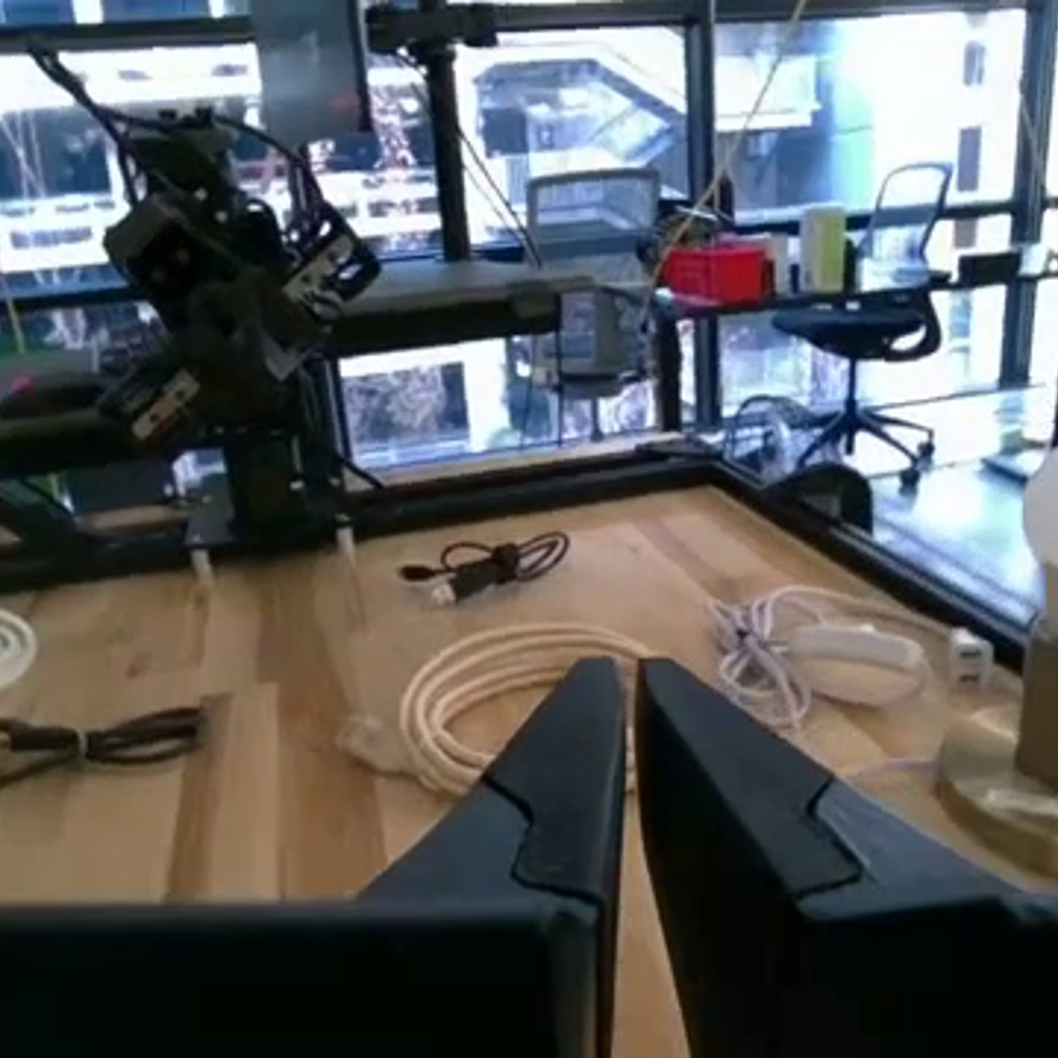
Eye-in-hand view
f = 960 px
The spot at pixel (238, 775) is 0 mm above the table.
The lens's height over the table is 256 mm.
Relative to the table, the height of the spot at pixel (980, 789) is 17 mm.
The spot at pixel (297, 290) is 203 mm above the table.
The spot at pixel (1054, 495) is 136 mm above the table.
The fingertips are 200 mm off the table.
